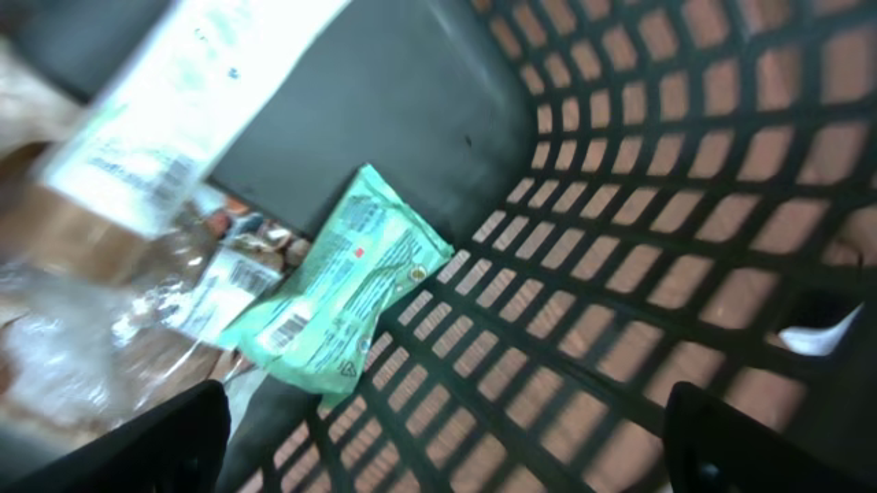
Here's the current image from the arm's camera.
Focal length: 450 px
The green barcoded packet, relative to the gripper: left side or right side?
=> left
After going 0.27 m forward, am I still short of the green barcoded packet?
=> no
